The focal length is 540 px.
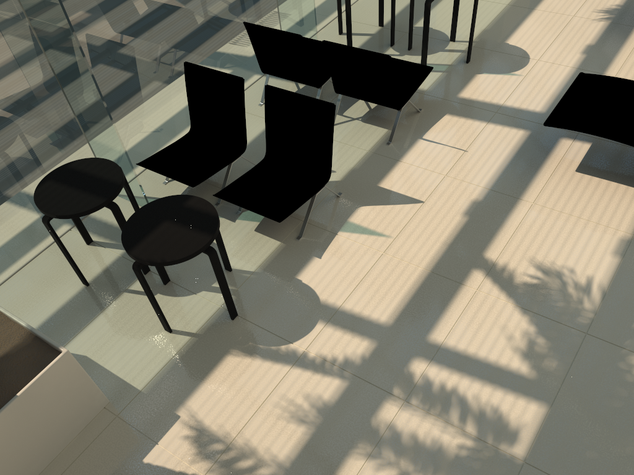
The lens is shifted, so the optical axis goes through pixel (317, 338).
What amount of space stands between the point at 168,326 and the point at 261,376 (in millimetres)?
856

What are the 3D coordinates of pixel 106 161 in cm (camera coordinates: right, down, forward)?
(-166, -139, 425)

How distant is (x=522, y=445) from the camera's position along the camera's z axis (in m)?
3.37

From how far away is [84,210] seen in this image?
3.91 meters

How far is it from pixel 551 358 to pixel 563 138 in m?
2.57

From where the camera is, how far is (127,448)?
3.61m

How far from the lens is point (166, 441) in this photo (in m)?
3.61

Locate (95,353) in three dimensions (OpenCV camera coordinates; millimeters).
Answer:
(-1690, 119, 4110)

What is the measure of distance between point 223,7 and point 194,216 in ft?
9.77

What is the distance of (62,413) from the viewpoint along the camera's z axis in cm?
349

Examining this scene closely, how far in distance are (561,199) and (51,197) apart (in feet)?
13.5

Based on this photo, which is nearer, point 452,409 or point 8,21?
point 452,409

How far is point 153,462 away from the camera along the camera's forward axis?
353cm

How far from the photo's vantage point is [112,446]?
3627 millimetres

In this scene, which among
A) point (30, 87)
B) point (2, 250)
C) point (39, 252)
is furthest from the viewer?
point (39, 252)

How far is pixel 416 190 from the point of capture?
488 cm

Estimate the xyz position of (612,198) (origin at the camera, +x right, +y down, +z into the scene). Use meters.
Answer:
(2.50, -1.18, 4.58)

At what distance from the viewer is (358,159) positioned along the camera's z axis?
17.1 ft

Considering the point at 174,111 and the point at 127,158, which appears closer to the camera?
the point at 127,158

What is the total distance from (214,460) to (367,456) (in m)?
0.99

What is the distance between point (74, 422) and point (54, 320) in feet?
3.67

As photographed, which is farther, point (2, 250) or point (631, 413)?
point (2, 250)

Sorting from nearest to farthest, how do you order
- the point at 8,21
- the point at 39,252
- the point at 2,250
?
1. the point at 8,21
2. the point at 2,250
3. the point at 39,252
